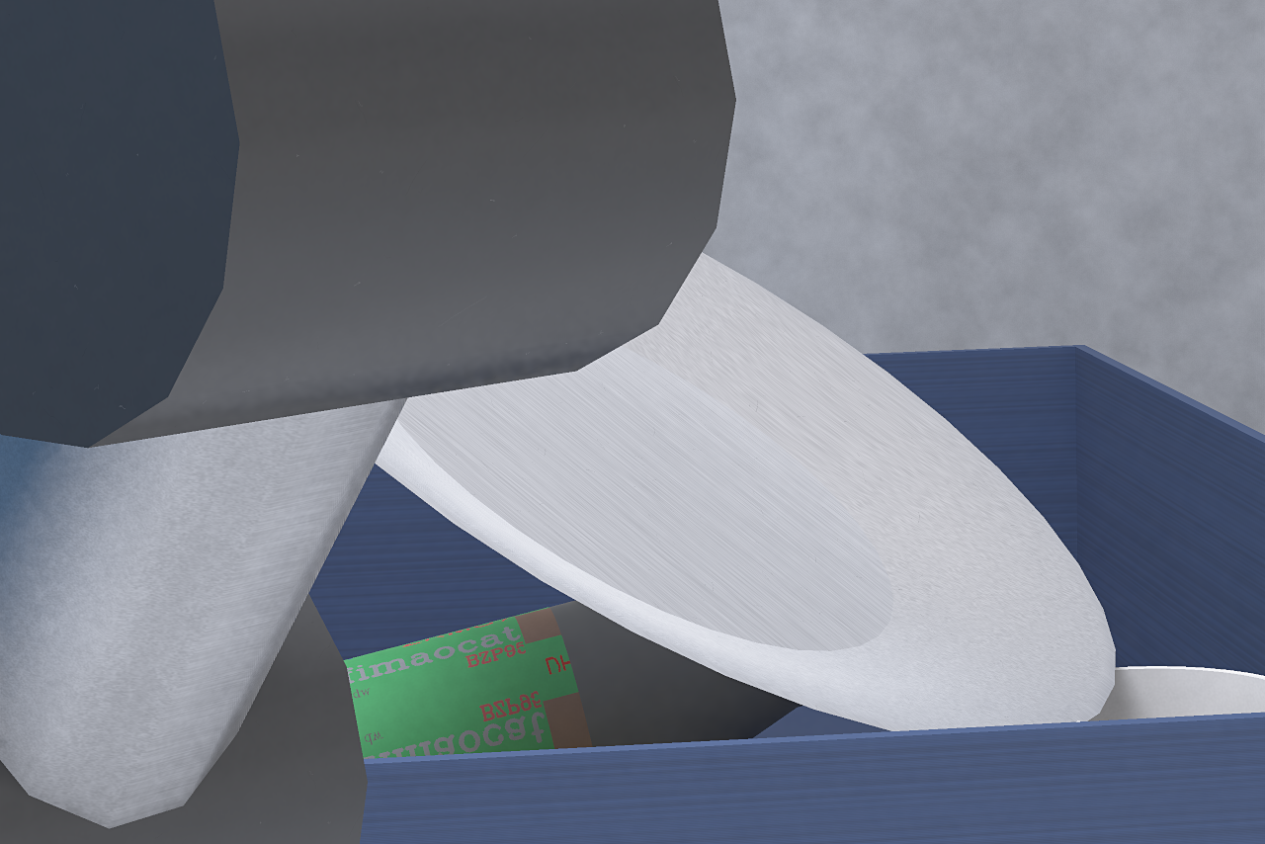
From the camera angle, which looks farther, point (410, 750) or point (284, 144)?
point (410, 750)

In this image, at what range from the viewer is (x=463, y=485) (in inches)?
34.68

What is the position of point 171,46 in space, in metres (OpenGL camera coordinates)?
(-0.050, 0.041, -0.402)

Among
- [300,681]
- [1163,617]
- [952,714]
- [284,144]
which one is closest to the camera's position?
[284,144]

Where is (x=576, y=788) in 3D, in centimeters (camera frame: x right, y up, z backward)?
(-1.1, -7.2, -72.8)

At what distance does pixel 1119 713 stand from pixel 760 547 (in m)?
0.105

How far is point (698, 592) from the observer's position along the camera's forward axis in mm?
896

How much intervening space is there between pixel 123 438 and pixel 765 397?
0.610 m

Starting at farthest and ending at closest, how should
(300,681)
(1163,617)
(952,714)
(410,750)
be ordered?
1. (1163,617)
2. (410,750)
3. (952,714)
4. (300,681)

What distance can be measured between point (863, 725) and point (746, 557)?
34.6 cm

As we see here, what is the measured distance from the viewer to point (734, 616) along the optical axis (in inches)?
35.25

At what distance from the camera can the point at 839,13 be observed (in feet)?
13.547

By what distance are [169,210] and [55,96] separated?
23 millimetres

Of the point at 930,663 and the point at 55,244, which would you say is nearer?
the point at 55,244

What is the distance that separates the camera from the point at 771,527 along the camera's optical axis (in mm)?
956

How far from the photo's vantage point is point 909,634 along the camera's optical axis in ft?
3.070

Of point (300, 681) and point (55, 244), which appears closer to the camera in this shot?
point (55, 244)

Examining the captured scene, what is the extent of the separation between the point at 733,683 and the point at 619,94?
61.8 centimetres

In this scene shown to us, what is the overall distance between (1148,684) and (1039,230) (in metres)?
3.168

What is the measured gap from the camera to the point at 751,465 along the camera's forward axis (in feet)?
3.237

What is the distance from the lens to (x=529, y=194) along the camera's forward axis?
43.1cm

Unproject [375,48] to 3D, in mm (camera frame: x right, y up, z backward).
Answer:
(-29, 41, -412)

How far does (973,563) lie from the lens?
3.230 ft
